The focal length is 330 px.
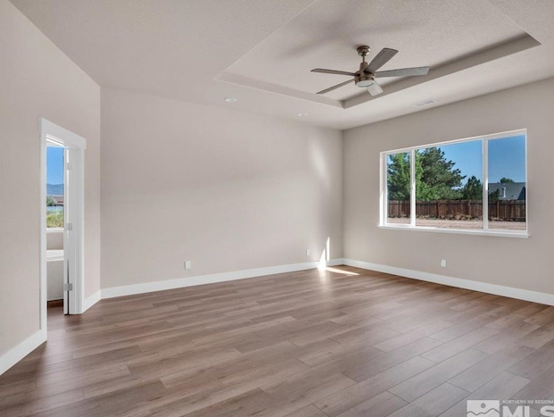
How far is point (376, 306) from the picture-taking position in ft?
13.7

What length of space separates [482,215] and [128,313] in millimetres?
5171

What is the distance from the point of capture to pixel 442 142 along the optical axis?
5448 millimetres

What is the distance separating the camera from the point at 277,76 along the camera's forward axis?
14.6ft

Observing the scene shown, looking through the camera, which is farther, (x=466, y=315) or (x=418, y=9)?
(x=466, y=315)

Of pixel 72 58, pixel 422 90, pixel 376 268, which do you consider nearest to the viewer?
pixel 72 58

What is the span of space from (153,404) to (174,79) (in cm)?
365

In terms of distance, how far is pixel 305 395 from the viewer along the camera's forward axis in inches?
88.2

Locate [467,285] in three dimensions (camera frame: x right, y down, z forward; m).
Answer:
(2.94, 1.19, 5.07)

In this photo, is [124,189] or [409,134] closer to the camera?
[124,189]

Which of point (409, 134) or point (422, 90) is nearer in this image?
point (422, 90)

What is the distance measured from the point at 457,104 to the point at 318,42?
2.94 m

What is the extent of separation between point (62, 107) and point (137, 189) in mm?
1536

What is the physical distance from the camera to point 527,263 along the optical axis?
442cm

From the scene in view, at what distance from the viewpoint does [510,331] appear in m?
3.35

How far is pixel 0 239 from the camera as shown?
252cm

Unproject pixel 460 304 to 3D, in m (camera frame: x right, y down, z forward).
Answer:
(2.40, 1.26, 4.26)

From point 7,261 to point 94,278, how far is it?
5.80 feet

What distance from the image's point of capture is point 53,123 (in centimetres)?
324

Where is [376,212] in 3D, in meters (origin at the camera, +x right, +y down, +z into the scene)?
(1.99, 0.07, 6.52)

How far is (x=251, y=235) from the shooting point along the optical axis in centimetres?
584

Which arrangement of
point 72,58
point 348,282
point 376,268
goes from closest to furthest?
point 72,58, point 348,282, point 376,268

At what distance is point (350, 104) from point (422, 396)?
4.41 m
